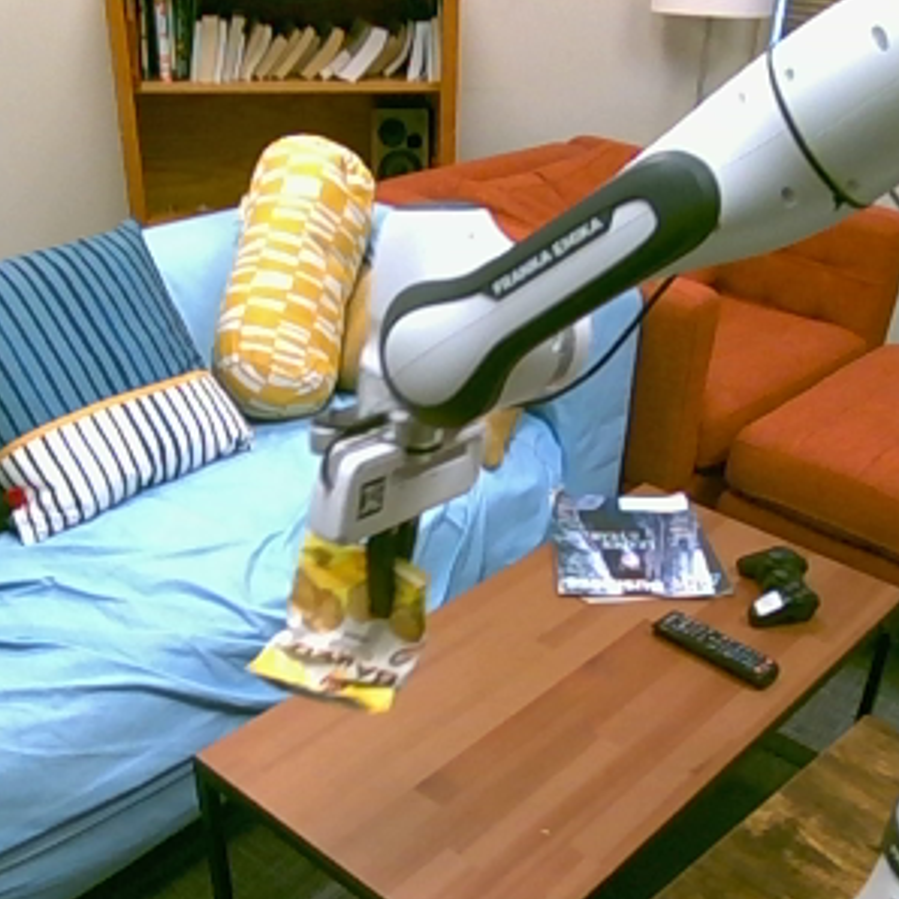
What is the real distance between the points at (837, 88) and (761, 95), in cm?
4.3
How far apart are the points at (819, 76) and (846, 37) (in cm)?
2.3
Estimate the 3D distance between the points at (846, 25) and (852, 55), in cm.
1.8
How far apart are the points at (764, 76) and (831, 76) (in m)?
0.04
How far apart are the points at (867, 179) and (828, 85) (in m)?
0.06
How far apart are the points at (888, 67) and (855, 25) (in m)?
0.03
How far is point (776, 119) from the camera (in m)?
0.67
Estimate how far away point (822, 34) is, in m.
0.66
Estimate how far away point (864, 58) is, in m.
0.64
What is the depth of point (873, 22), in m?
0.64
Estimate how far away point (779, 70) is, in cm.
67.0
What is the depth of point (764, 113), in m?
0.68
